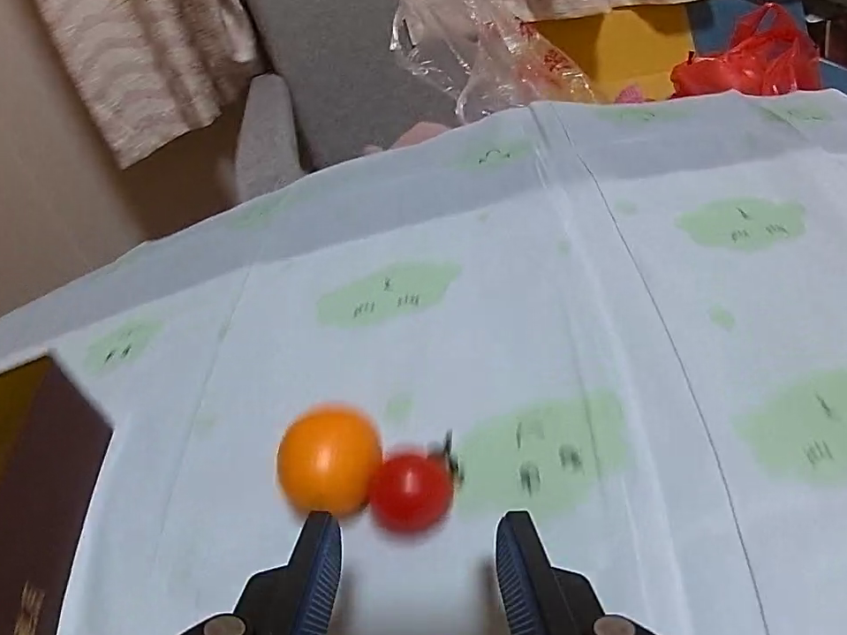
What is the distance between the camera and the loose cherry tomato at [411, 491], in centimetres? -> Roughly 15.9 centimetres.
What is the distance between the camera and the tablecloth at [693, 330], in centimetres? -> Roughly 19.1 centimetres.
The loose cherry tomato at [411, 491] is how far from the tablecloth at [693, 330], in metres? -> Roughly 0.125 metres.
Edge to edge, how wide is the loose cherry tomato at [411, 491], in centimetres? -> Roughly 2.6 centimetres.
